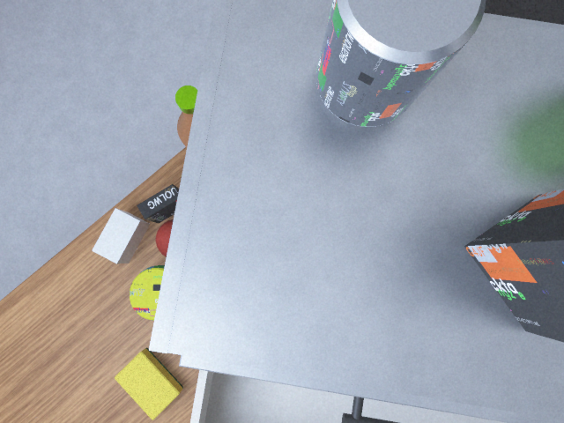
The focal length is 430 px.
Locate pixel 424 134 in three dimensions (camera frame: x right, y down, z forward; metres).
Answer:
(0.103, -0.056, 0.319)

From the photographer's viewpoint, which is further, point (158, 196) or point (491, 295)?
point (158, 196)

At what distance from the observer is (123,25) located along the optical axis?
1.735 meters

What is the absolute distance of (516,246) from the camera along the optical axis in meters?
0.246

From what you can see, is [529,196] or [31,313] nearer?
[529,196]

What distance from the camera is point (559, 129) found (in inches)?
12.64

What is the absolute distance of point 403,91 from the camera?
24.8 centimetres

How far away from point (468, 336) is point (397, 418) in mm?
224

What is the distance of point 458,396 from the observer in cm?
29.9

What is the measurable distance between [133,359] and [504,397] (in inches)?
24.01

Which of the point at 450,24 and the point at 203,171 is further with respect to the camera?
the point at 203,171

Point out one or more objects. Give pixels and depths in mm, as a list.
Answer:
- box (159, 204): 711 mm
- block (121, 237): 732 mm
- sponge (149, 383): 732 mm
- can (389, 53): 211 mm

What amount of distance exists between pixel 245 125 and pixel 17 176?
1.679 metres

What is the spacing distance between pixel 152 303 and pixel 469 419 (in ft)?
1.445

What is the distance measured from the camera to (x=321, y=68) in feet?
0.945

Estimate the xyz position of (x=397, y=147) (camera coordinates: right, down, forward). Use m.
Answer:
(0.083, -0.046, 0.317)

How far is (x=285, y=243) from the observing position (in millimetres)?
308

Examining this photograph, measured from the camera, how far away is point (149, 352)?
29.95 inches
